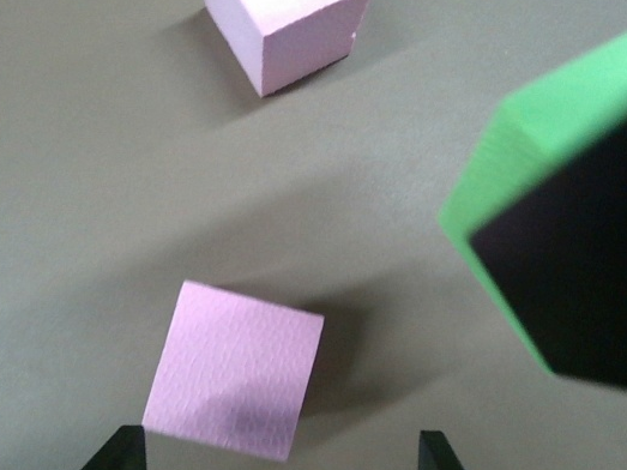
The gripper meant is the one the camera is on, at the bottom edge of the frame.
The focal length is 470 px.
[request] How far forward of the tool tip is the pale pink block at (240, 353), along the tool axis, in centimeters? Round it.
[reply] 2
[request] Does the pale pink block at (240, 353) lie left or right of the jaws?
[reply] left
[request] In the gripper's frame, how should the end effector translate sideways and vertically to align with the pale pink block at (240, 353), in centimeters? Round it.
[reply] 2 to the left; 3 up
